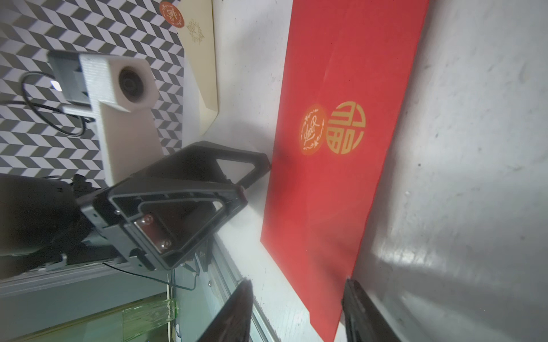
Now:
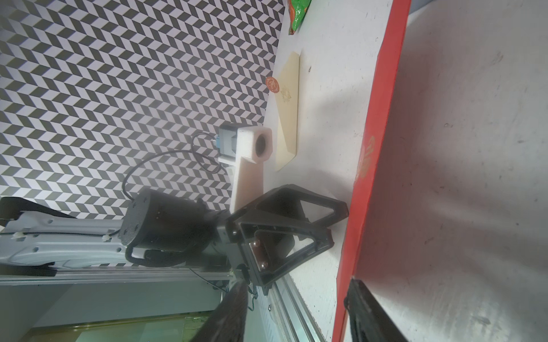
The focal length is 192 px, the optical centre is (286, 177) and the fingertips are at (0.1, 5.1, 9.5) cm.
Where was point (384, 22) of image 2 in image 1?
out of view
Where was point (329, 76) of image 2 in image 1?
[242, 4]
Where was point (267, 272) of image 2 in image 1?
[171, 252]
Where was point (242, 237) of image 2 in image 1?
[123, 216]
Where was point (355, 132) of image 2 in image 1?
[273, 76]
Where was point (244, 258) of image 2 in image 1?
[135, 241]
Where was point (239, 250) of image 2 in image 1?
[125, 232]
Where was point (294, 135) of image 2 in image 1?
[214, 87]
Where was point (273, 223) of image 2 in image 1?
[163, 191]
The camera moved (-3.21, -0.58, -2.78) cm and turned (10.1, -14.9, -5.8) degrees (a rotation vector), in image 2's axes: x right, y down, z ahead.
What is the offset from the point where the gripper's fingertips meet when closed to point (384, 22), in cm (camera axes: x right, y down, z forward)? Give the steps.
In image 1: out of view, so can't triangulate
Estimated depth ≈ 18.1 cm
Right of the camera ≈ 9.3 cm
Down from the camera ≈ -13.8 cm
From the fingertips = (right, down, depth) − fingertips = (9.3, -13.8, 18.1) − (0.1, 5.1, 9.5) = (9.2, -18.9, 8.6) cm
Would closing now pinch that exact spot? no
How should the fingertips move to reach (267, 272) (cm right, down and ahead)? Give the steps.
In image 1: (171, 252)
Lens distortion: small
Without the rotation = (171, 252) rotated by (-10.1, 14.9, 5.8) degrees = (217, 273)
Parallax in x = 217 − 267 = -50 px
Pixels from centre = 217 − 286 = -69 px
Depth = (focal length × move right − pixels from centre × move ahead) / parallax = (192 × (-3.21) − (-69) × (-2.78)) / (-50) = (-616.32 − 191.82) / (-50) = -808.14 / (-50) = 16.2 cm
Right of the camera ≈ -1.6 cm
Down from the camera ≈ 7.5 cm
From the fingertips = (right, down, depth) − fingertips = (-1.6, 7.5, 16.2) − (0.1, 5.1, 9.5) = (-1.7, 2.4, 6.7) cm
Would closing now pinch that exact spot? no
